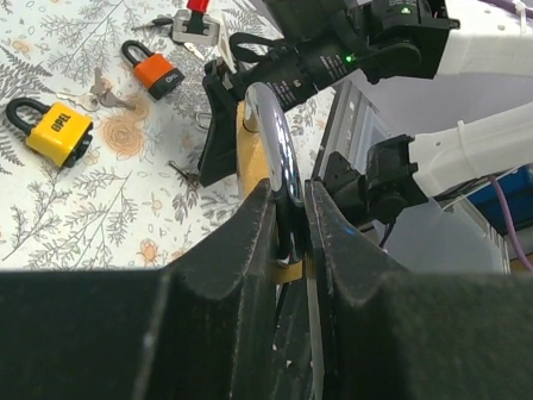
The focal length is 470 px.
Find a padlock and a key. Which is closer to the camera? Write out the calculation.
Padlock: pixel (61, 135), depth: about 38.6 cm
Key: pixel (87, 101), depth: about 45.0 cm
Depths: 38.6 < 45.0
Answer: padlock
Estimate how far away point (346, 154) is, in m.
0.75
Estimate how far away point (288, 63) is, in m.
0.43
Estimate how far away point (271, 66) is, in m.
0.44
